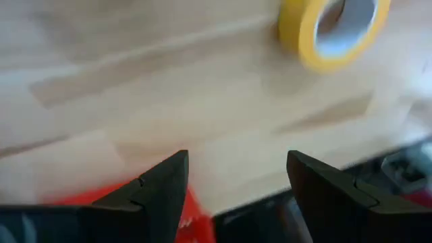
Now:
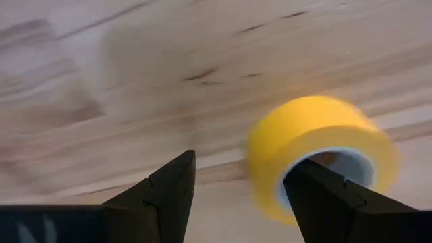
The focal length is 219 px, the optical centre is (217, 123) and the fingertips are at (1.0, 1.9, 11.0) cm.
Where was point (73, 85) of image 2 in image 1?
out of view
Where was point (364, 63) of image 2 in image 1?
out of view
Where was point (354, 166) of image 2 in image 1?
[364, 0]
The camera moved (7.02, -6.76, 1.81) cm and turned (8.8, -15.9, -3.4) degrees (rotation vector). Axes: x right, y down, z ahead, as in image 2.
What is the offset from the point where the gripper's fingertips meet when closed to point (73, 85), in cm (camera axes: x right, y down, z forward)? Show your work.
In image 1: out of view, so can't triangulate
Estimated depth: about 9.4 cm
Right of the camera = (x - centre x) * depth / focal length = (73 - 217) * 9.4 / 219 = -6.2 cm
Down from the camera = (y - centre y) * depth / focal length = (85 - 123) * 9.4 / 219 = -1.6 cm
From the fingertips = (right, down, depth) - fingertips = (-6.2, -1.6, 9.4) - (1.0, 1.9, 11.0) = (-7.2, -3.5, -1.6) cm
Between the fingers? no
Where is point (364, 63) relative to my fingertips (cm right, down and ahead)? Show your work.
In image 1: out of view, so can't triangulate
Estimated depth: about 9.0 cm
Right of the camera = (x - centre x) * depth / focal length = (364 - 217) * 9.0 / 219 = 6.0 cm
Down from the camera = (y - centre y) * depth / focal length = (63 - 123) * 9.0 / 219 = -2.5 cm
From the fingertips = (right, down, depth) - fingertips = (6.0, -2.5, 9.0) - (1.0, 1.9, 11.0) = (5.0, -4.4, -2.0) cm
Between the fingers? no
